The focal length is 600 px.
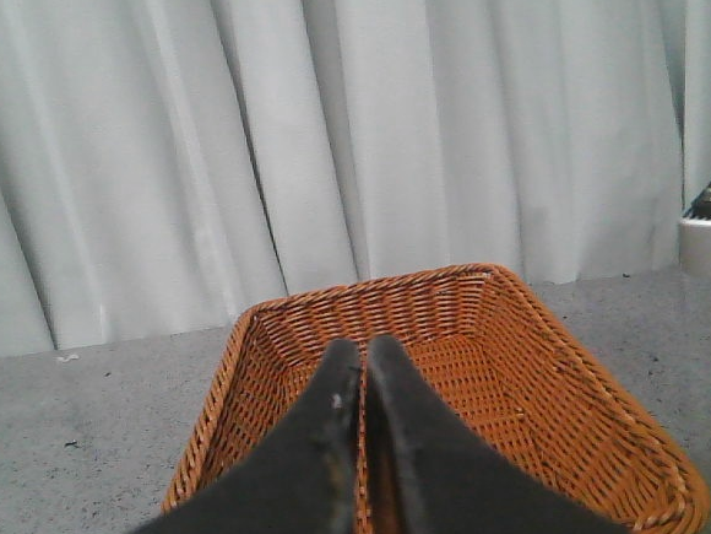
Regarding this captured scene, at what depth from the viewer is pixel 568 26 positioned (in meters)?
0.59

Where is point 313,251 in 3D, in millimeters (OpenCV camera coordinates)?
(-47, -18, 673)

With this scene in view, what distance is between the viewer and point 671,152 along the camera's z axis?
0.62m

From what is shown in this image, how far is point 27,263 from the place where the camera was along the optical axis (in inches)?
27.74

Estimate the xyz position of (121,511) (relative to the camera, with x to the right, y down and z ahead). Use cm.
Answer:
(-15.7, 16.4, 42.0)

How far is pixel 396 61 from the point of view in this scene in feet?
1.98

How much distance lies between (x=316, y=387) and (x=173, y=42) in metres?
0.58

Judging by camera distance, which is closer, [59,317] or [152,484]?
[152,484]

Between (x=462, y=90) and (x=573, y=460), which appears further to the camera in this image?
(x=462, y=90)

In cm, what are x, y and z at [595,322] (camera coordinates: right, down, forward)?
(22.3, 5.1, 56.9)

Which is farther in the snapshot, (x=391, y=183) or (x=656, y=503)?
(x=391, y=183)

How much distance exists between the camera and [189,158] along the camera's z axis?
63.6 centimetres

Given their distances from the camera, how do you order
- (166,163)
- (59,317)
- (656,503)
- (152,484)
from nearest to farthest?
(656,503)
(152,484)
(166,163)
(59,317)

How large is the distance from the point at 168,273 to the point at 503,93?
1.378ft

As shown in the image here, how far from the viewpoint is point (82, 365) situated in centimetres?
67.1

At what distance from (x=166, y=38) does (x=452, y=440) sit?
60.0 cm

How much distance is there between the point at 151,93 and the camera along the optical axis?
0.63m

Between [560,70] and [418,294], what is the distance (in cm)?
27.6

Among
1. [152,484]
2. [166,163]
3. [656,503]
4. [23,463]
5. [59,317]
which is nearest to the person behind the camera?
[656,503]

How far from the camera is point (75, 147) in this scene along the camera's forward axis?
2.102ft

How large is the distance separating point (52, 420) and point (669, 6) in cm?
70.7

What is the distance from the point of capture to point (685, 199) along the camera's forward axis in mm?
636

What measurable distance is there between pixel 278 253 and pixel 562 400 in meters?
0.39
